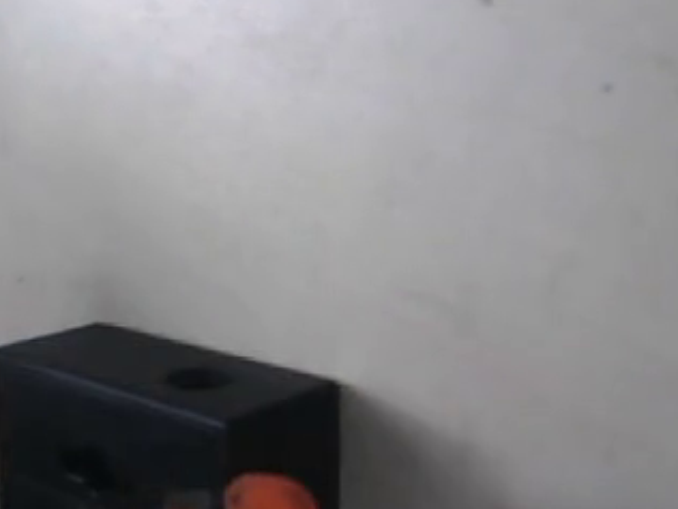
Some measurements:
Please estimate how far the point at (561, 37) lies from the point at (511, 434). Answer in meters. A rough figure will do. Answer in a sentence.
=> In the real scene, the point at (561, 37) and the point at (511, 434) are separated by 0.05 m, point to point.
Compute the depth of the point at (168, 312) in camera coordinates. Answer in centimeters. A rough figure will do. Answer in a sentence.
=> In this image, the depth of the point at (168, 312) is roughly 18 cm.
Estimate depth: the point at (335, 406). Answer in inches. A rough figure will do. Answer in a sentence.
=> From the viewpoint of this photo, the point at (335, 406) is 6 in away.
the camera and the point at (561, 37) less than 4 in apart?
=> no
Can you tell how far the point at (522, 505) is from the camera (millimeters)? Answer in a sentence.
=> The range from the camera to the point at (522, 505) is 145 mm.
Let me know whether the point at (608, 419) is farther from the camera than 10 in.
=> no
